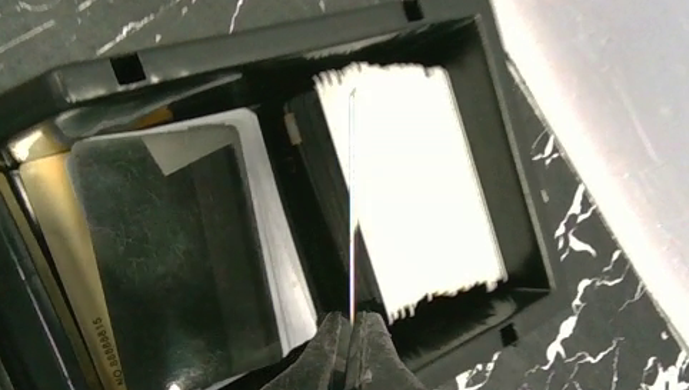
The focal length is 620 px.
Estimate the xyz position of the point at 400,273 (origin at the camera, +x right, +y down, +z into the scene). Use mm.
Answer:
(20, 28, 214)

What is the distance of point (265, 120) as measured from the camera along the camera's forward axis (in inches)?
9.07

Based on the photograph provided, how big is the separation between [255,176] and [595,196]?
212mm

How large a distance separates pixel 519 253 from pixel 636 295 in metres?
0.171

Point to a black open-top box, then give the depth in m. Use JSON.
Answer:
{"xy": [207, 53], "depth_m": 0.169}

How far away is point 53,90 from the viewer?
0.155m

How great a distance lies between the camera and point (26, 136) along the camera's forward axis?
0.552 ft

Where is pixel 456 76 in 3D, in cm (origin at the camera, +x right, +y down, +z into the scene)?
(4.1, -4.3, 22.7)

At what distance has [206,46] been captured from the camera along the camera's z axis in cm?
16.8

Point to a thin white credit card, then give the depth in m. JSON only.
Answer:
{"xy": [352, 187], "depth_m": 0.209}

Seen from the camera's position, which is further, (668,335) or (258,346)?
(668,335)

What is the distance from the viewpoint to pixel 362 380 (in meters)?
0.096

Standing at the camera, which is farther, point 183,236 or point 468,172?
point 468,172

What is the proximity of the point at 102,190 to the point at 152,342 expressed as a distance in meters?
0.051

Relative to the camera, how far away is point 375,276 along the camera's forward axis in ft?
0.694

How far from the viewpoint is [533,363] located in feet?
1.032

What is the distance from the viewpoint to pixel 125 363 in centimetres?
19.7
